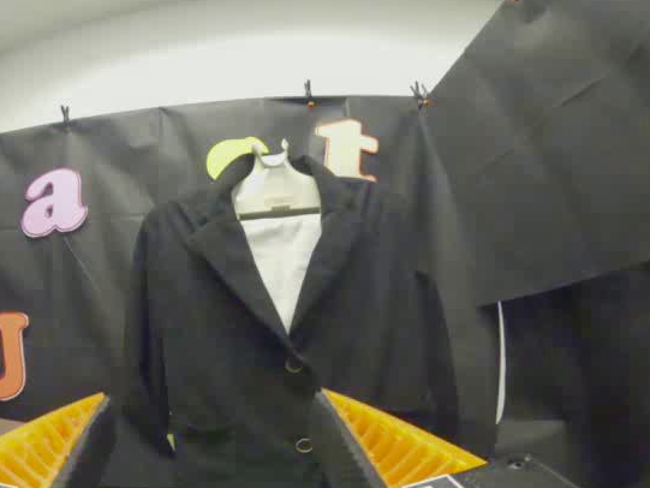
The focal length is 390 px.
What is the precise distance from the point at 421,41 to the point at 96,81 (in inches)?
58.90

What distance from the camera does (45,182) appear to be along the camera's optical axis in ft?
2.989

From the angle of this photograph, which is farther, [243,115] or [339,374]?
[243,115]

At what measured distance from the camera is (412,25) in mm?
1585

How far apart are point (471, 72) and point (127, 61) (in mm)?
1392

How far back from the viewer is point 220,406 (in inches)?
16.86

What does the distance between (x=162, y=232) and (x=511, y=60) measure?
0.887 meters

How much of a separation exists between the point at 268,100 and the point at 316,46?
0.553 m

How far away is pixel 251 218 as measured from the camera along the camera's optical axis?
563 mm

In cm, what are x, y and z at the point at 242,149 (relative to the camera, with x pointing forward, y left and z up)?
(108.8, 23.3, 31.9)

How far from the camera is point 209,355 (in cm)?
45.8

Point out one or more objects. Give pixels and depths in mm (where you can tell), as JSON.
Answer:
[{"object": "hanger", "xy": [275, 188]}, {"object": "white shirt", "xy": [290, 257], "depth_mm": 532}]

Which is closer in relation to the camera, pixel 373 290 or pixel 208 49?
pixel 373 290

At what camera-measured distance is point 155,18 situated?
1465 millimetres

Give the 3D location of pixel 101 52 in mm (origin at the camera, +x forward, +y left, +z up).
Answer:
(1371, 967, 1057)

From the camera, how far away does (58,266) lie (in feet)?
2.798

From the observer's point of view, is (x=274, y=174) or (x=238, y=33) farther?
(x=238, y=33)

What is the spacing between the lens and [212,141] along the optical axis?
1.078m
